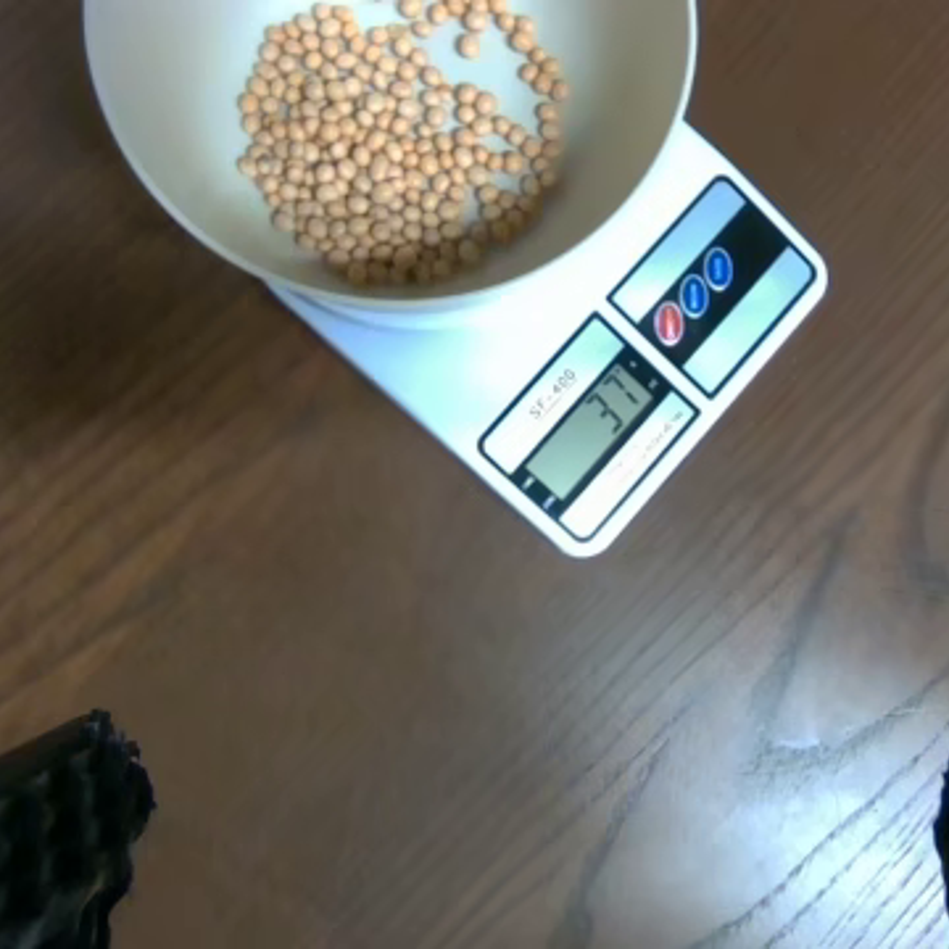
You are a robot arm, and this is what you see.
Your fingertips get to the white bowl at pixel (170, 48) if you move the hand 113 millimeters left, 75 millimeters up and 213 millimeters forward.
Measured along the approach axis, the fingertips are short of the scale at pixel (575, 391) by 225 millimeters.
The left-right offset of the scale with respect to the end effector is 10 millimeters right.
